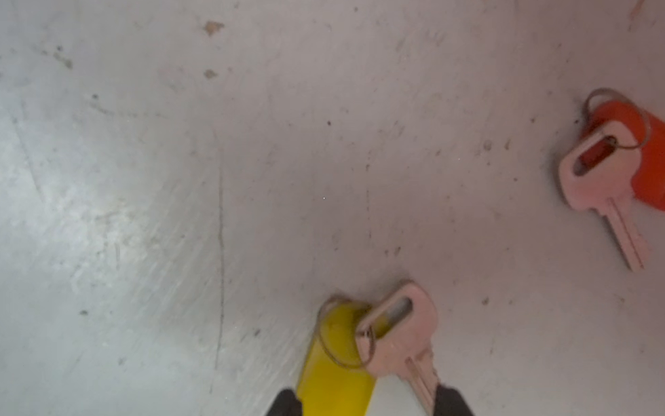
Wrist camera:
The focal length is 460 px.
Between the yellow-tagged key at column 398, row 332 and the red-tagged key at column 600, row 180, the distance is 7.2 centimetres.
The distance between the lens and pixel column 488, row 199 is 12.7 centimetres.
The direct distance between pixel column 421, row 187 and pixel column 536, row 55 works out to 4.6 centimetres.
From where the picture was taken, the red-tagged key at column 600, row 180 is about 12.8 centimetres away.
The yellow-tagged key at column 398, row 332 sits 13.2 centimetres from the camera.
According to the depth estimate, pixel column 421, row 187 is 12.2 centimetres from the camera.
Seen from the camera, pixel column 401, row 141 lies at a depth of 11.6 centimetres.
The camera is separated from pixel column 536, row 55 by 11.6 centimetres.
